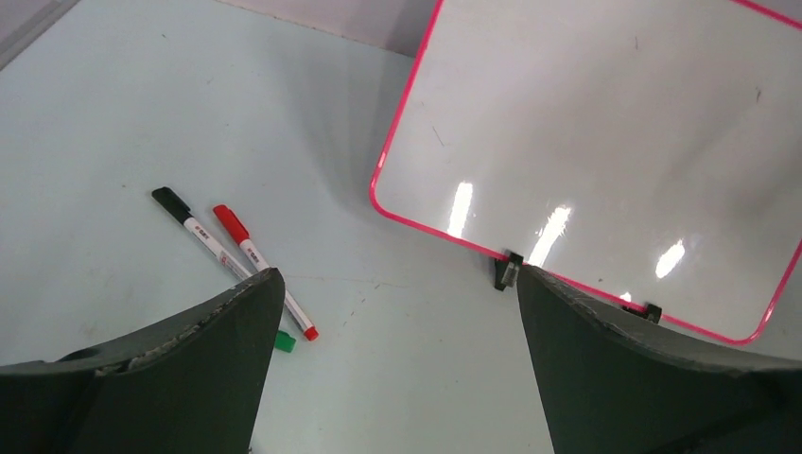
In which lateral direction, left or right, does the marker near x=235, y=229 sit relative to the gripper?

I'm going with left.

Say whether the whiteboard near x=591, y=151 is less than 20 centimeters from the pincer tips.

no

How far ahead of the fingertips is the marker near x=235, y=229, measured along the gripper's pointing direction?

That'd be 136 millimeters.

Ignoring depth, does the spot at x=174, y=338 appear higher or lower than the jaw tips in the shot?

The spot at x=174, y=338 is lower in the shot.

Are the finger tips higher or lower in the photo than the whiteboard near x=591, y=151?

The finger tips are lower in the photo.

